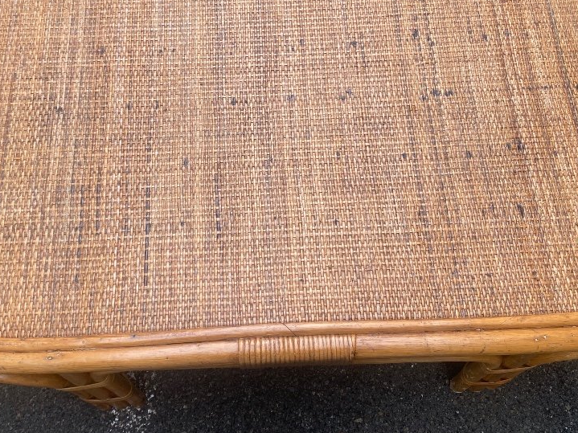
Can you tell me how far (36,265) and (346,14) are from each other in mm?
1037

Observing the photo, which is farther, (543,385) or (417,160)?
(543,385)

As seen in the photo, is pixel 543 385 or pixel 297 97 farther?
pixel 543 385

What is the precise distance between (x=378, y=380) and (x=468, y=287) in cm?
70

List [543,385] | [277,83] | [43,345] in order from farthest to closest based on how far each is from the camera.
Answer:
[543,385] → [277,83] → [43,345]

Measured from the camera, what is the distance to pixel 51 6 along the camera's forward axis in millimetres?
1605

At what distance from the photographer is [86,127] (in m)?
1.51

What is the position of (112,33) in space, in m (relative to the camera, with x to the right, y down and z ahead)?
(-0.48, -0.50, 1.59)

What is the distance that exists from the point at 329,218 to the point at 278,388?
30.0 inches

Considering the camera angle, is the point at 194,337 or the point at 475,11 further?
the point at 475,11

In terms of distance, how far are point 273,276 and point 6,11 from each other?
105 cm

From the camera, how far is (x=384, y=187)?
1.47 meters

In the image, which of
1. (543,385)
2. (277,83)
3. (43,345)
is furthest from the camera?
(543,385)

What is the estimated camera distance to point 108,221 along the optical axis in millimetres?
1437

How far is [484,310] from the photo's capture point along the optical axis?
1.37m

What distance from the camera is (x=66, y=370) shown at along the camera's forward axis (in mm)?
1325

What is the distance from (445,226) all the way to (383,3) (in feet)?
2.15

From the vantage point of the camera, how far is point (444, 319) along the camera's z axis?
1.36 metres

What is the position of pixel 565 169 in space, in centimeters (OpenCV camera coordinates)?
(69, -12, 148)

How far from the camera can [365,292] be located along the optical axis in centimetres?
139

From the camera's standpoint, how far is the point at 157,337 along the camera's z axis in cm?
134

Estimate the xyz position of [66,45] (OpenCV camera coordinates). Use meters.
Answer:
(-0.61, -0.47, 1.58)

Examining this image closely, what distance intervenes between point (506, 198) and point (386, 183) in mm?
292
